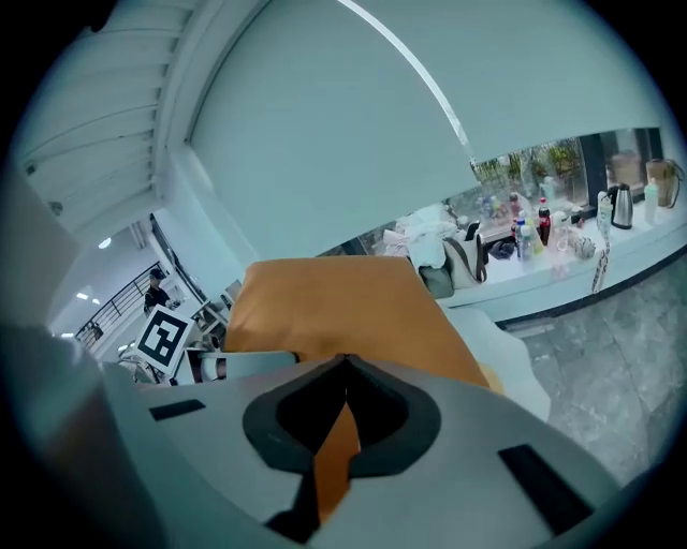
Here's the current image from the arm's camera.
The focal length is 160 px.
- sensor-to-spot at pixel [452, 307] distance (cm): 73
- the spot at pixel [425, 245] depth estimate (cm): 67
- the spot at pixel [308, 201] depth (from camera) (cm): 95
- closer: the spot at pixel [421, 211] or the spot at pixel [473, 305]: spot at pixel [473, 305]
- deeper of the spot at pixel [491, 234] and the spot at pixel [288, 236]: spot at pixel [288, 236]
